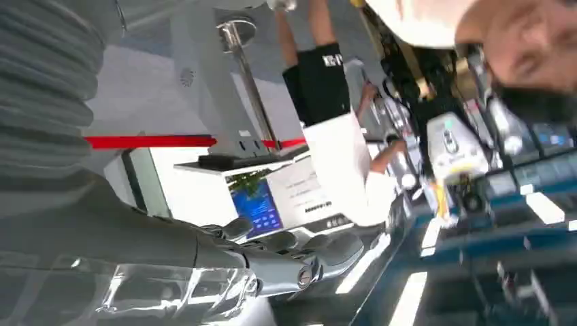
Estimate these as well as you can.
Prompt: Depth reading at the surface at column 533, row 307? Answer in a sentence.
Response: It's roughly 4.9 ft from the lens.

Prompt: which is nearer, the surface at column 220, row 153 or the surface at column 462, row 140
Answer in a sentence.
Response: The closer one is the surface at column 220, row 153.

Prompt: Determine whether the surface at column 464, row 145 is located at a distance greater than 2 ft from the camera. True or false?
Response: true

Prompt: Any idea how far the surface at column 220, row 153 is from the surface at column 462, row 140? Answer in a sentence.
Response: I'd say 3.9 ft.

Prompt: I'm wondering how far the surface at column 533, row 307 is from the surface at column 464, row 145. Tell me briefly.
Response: Roughly 2.9 ft in a straight line.

